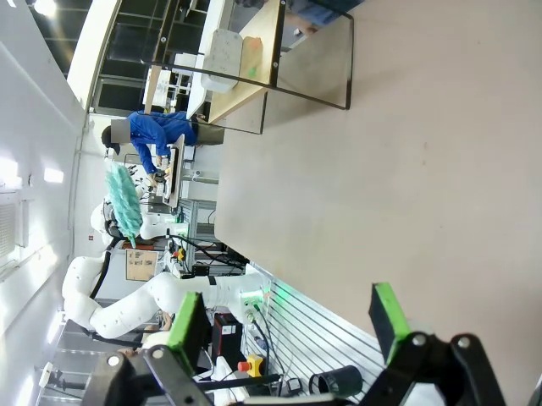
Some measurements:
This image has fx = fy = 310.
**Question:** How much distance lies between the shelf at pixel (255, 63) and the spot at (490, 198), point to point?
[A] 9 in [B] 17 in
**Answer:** B

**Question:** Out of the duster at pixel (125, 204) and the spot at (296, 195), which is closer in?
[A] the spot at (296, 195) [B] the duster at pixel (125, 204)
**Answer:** A

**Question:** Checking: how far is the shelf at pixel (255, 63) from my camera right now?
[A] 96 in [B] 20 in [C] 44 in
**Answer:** B

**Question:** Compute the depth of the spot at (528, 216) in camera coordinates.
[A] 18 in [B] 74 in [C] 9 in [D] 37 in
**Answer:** C

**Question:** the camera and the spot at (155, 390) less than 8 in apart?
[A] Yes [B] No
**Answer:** A

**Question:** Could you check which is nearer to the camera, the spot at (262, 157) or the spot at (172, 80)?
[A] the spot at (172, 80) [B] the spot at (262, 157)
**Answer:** B

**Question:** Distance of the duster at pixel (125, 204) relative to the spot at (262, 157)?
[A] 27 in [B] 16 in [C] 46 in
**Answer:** B

